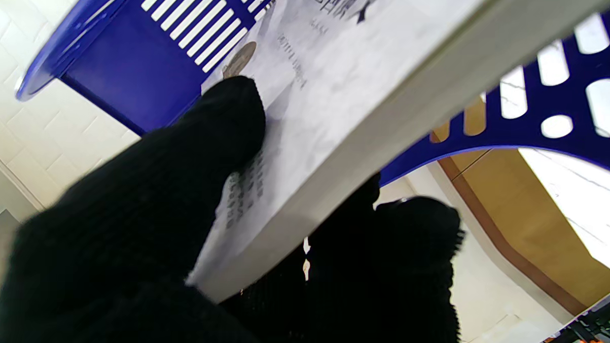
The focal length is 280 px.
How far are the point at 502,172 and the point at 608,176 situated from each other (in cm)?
29.6

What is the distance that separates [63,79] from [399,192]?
21.07 inches

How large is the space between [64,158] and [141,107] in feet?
1.48

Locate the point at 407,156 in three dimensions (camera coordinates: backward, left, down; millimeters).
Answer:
(-176, -63, -9)

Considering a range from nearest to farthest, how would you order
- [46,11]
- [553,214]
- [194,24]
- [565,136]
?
1. [565,136]
2. [194,24]
3. [46,11]
4. [553,214]

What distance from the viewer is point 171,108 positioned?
8.73 inches

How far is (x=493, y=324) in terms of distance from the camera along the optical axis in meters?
0.58

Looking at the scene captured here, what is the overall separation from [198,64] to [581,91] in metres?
0.23

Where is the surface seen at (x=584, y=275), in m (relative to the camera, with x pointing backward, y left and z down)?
(-0.521, -0.512, 0.191)

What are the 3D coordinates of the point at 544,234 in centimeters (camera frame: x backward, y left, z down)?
(-56.1, -46.9, 12.3)

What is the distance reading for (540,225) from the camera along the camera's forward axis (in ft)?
1.85

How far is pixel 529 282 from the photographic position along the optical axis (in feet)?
1.86

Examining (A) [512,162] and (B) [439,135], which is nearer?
(B) [439,135]

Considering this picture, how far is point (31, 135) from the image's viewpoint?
504 millimetres

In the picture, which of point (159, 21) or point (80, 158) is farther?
point (80, 158)

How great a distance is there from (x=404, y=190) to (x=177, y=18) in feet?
1.62

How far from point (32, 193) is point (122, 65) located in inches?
21.16

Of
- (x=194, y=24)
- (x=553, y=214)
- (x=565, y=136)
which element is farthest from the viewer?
(x=553, y=214)

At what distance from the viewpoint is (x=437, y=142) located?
0.558ft

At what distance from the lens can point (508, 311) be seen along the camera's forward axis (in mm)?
575

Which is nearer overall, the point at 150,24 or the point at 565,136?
the point at 565,136

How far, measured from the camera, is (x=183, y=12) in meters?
0.20

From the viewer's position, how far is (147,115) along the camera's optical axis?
21.6 centimetres
